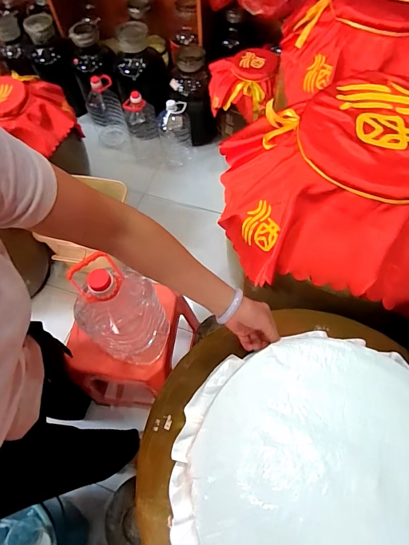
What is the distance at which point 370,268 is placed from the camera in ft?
2.125

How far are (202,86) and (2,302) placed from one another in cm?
154.1

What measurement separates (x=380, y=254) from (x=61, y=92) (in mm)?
1307

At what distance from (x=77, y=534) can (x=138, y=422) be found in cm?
34.6

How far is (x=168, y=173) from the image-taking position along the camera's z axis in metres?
1.684

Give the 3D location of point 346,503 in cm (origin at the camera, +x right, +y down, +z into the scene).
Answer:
(17.5, 28.4, 42.2)

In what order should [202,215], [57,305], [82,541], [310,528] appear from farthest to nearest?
[202,215], [57,305], [82,541], [310,528]

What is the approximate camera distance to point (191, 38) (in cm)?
158.0

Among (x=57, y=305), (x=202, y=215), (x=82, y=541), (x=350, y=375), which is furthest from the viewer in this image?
(x=202, y=215)

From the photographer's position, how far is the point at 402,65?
35.49 inches

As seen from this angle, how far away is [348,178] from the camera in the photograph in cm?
61.1

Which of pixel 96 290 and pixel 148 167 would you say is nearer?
pixel 96 290

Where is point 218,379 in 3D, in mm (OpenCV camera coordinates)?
(22, 175, 558)

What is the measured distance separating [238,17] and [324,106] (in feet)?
3.544

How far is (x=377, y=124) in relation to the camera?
0.658m

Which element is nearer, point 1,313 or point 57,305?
point 1,313

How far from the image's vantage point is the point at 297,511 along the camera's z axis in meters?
0.419

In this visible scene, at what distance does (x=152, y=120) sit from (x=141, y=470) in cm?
141.9

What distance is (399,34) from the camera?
2.873 feet

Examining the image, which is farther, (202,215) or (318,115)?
(202,215)

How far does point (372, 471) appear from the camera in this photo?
0.437 metres

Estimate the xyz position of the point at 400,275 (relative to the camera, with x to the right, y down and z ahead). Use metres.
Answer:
(0.365, 0.006, 0.640)

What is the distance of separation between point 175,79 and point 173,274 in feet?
4.413
